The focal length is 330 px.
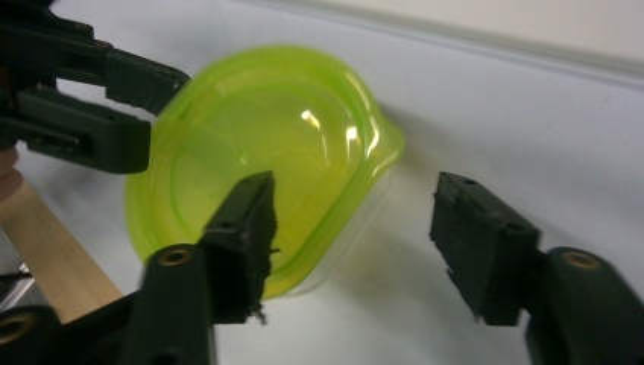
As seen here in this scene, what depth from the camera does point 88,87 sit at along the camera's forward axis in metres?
0.29

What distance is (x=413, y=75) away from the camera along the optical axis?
19.0cm

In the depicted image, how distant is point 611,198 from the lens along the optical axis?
0.14 meters

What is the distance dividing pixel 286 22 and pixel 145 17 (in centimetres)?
16.0

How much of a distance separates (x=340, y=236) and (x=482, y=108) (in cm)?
9.7

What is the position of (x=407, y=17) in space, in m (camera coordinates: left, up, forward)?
(-0.051, 0.097, 0.194)

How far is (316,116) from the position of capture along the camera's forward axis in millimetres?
108

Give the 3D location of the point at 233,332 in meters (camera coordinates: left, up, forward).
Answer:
(0.044, -0.074, 0.163)

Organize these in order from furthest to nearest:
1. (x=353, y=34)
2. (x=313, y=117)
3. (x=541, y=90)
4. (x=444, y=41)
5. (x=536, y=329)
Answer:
(x=353, y=34), (x=444, y=41), (x=541, y=90), (x=313, y=117), (x=536, y=329)

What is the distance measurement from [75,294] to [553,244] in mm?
287

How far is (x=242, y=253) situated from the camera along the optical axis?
0.07 meters

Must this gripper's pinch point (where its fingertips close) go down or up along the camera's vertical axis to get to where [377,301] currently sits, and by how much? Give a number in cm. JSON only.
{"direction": "down", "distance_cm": 4.7}

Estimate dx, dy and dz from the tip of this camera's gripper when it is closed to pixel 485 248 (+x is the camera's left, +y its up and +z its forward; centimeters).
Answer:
(-2.8, -0.9, -3.8)

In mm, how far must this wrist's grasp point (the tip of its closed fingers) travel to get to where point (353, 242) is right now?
55

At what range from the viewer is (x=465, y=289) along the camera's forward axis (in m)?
0.09

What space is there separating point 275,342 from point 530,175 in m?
0.14

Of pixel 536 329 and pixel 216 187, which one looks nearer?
pixel 536 329

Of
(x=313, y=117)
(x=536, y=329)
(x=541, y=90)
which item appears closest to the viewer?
(x=536, y=329)

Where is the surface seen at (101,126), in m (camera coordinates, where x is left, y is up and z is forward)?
(0.077, 0.019, 0.115)

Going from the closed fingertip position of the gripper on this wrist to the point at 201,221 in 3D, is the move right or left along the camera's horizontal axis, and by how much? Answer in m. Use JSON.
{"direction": "left", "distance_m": 0.053}

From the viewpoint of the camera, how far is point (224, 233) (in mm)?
68

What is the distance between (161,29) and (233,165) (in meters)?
0.24

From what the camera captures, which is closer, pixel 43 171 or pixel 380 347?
pixel 380 347

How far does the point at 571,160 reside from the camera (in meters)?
0.14

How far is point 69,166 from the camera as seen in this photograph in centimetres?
25.8

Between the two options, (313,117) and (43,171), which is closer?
(313,117)

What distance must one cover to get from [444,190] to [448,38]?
0.13 m
